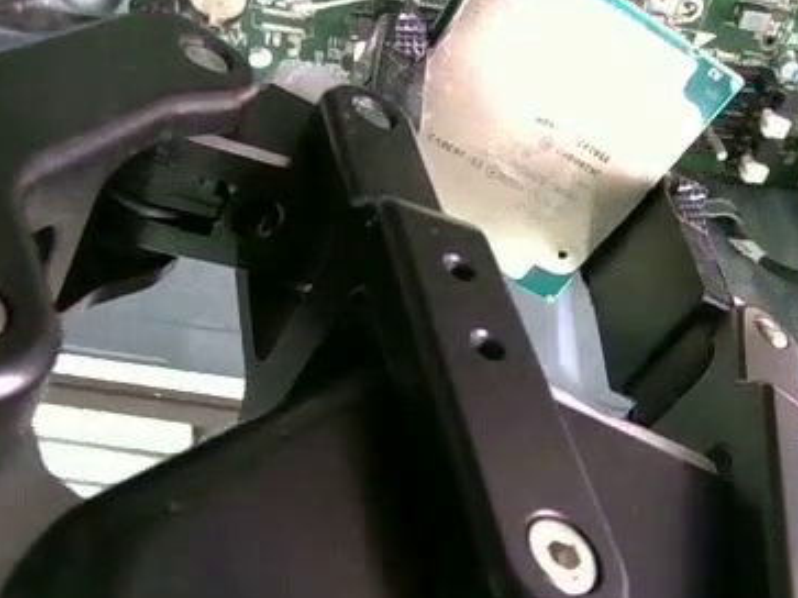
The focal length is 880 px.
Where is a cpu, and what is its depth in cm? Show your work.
Pixel: (557, 111)
Edges: (435, 36), (646, 191)
Apparent size = √((646 − 435)² + (191 − 36)²) = 262 px
Real size ≈ 4.5 cm
Depth = focal length × real size ÷ apparent size = 880 × 4.5 ÷ 262 = 15.1 cm
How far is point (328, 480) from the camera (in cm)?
7.2
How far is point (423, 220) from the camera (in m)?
0.095
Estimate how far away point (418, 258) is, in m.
0.089
